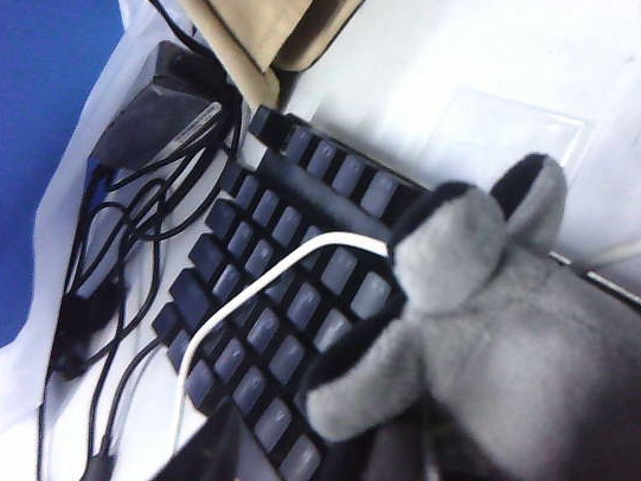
**Question:** Does the keyboard at column 312, row 185 lie on the left-hand or right-hand side of the gripper? Tell me briefly.
**Answer:** Easy: left.

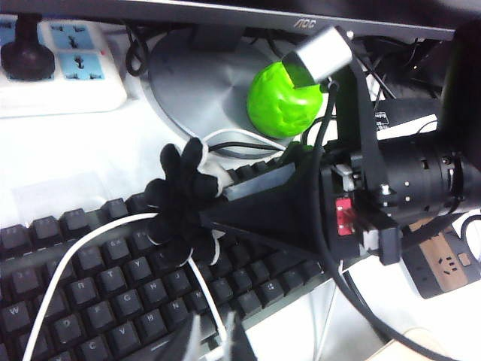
**Question:** Does the power strip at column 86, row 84 lie on the left-hand or right-hand side of the gripper? Tell me briefly.
**Answer:** Easy: left.

